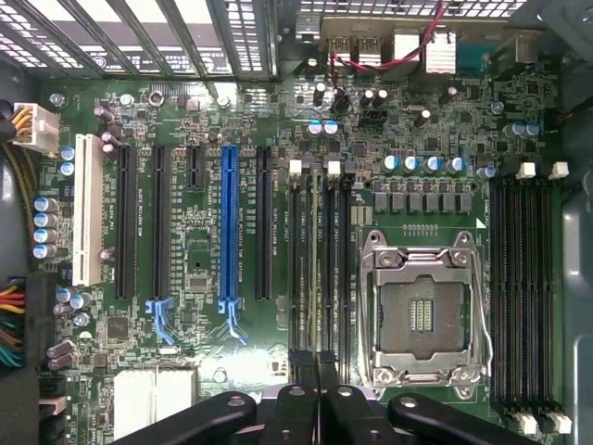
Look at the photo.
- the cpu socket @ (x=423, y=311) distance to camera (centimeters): 22.3
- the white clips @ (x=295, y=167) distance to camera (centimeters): 20.7
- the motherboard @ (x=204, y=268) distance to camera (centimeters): 22.2
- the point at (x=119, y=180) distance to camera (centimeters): 21.5
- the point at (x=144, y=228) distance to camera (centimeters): 22.1
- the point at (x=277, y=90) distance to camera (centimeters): 22.7
